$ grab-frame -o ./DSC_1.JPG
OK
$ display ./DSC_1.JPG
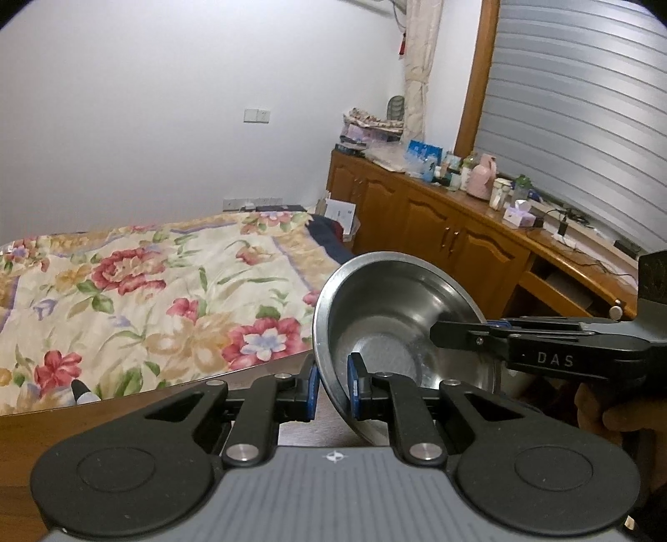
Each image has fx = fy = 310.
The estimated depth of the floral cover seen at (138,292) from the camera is 749 mm.
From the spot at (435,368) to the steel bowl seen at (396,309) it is 51 mm.
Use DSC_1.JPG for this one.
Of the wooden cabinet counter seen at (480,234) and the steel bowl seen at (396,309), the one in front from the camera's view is the steel bowl.
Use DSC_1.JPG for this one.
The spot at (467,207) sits 1261 mm from the camera.
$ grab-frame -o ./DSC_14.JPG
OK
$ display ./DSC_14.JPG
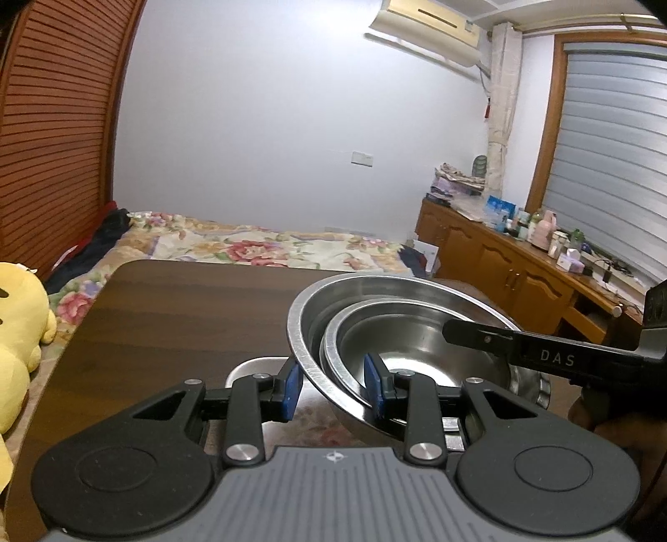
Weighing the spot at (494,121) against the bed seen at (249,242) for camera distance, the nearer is the bed seen at (249,242).
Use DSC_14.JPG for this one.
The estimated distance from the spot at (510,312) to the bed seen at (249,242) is 1388 mm.
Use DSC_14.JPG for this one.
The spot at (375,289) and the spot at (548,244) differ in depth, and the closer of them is the spot at (375,289).
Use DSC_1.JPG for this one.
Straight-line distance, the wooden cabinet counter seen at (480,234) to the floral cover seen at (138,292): 1291 mm.
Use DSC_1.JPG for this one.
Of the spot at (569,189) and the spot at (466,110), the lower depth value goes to the spot at (569,189).
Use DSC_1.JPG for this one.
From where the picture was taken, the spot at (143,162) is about 1458 mm away.
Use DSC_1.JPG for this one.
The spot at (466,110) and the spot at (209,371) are 1881 mm apart.
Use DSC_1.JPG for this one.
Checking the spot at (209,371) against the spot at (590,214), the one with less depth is the spot at (209,371).
